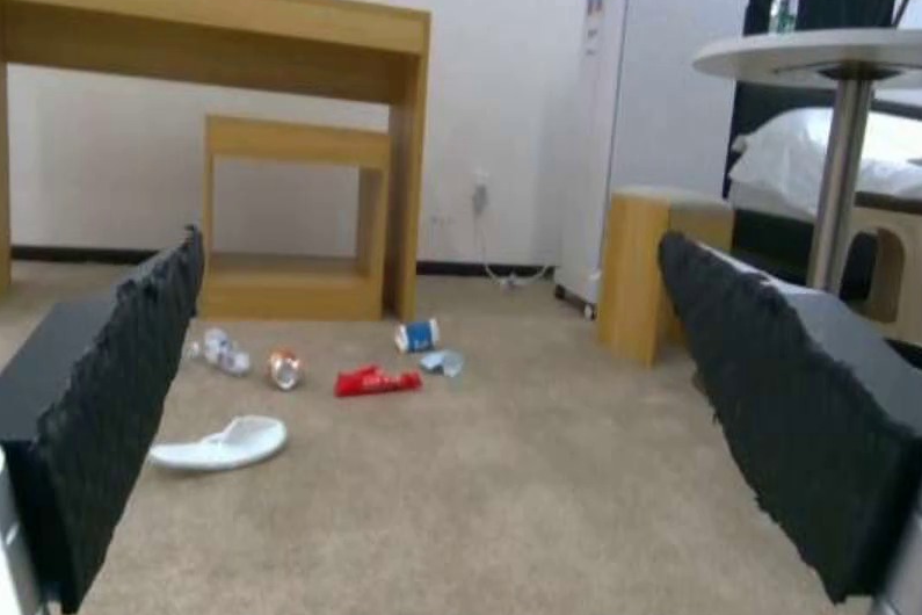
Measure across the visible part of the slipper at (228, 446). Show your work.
Real size ~ 22.6 cm
Edges: (169, 467), (285, 426)
Apparent size = sqrt((285 - 169)**2 + (467 - 426)**2) = 123 px
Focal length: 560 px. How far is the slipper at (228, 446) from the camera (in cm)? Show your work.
Depth = focal length * real size / apparent size = 560 * 22.6 / 123 = 102.9 cm
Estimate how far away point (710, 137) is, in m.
2.13
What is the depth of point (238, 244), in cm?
228.1
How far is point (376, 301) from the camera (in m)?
1.85
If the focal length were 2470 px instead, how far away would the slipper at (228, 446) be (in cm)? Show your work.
Depth = focal length * real size / apparent size = 2470 * 22.6 / 123 = 453.8 cm
